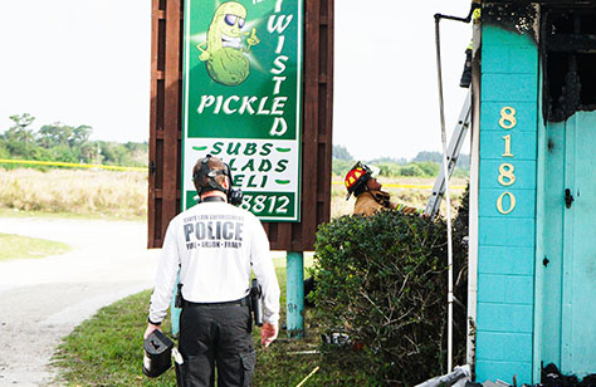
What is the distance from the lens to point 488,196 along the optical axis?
12.5 metres

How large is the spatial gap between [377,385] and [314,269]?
68.7 inches

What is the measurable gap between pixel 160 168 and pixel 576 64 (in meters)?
7.55

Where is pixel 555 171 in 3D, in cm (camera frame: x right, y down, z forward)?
(193, -17, 1272)

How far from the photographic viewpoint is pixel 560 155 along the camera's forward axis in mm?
12695

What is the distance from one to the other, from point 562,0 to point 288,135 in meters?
7.41

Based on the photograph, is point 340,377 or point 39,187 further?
point 39,187

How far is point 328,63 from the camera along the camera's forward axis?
19.4 metres

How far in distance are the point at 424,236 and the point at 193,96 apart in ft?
20.4

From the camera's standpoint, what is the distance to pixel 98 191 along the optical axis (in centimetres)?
7221

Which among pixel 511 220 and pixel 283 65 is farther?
pixel 283 65

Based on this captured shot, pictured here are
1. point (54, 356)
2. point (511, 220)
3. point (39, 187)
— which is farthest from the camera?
point (39, 187)

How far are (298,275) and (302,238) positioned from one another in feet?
1.78

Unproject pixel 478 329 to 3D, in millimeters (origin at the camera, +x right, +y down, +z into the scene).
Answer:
(1339, 1013, 12570)

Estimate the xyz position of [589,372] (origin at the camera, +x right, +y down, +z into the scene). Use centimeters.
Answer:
(218, 134, 1268)

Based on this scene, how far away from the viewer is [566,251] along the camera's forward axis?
1270cm

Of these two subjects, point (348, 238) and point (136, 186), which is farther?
point (136, 186)

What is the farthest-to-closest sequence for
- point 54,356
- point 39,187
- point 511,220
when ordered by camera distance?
point 39,187 > point 54,356 > point 511,220

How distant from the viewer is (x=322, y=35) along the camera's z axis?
19.5m

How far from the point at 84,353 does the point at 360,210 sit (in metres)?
3.32

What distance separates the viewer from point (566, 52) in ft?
41.6

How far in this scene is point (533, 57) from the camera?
40.8 feet

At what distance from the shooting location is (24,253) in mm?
40492
